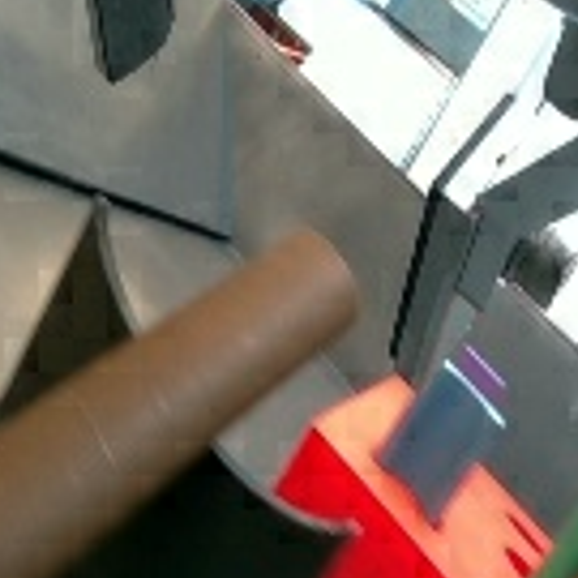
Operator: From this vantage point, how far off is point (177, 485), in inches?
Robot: About 8.2 inches from the camera.
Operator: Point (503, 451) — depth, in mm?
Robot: Maybe 582 millimeters.
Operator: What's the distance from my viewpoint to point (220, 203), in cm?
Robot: The camera is 66.1 centimeters from point (220, 203).
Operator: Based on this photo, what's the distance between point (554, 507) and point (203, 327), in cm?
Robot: ~45.6 centimeters
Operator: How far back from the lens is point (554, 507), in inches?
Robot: Its depth is about 22.2 inches.
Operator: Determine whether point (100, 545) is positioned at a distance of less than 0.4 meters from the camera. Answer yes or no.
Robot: Yes
